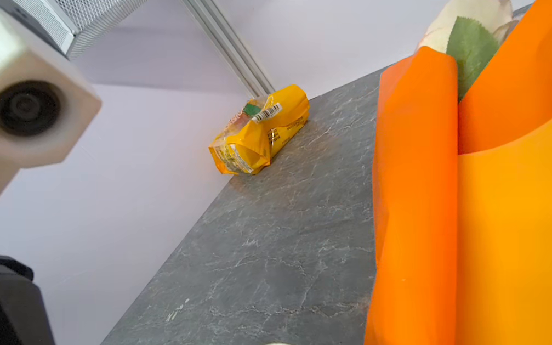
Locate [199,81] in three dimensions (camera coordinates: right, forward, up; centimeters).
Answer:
(-14.1, 70.4, 15.2)

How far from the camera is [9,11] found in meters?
0.103

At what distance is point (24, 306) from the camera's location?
0.395 feet

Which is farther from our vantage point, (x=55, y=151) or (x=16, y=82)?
(x=55, y=151)

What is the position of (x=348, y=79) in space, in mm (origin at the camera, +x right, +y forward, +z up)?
(123, 649, 143)

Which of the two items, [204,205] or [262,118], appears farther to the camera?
[204,205]

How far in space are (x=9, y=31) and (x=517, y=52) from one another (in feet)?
0.735

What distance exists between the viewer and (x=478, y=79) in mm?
222

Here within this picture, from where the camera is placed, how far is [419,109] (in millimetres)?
218

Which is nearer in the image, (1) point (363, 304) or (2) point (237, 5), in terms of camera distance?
(1) point (363, 304)

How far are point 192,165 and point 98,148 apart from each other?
150mm

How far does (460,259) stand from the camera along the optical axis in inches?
5.68

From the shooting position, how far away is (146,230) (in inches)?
23.35

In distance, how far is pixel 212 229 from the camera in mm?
546

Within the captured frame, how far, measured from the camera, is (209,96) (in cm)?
70.8

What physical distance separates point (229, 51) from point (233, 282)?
47.8 centimetres

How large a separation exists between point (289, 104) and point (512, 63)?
1.257 feet

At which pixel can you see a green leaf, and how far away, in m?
(471, 49), 0.247 m
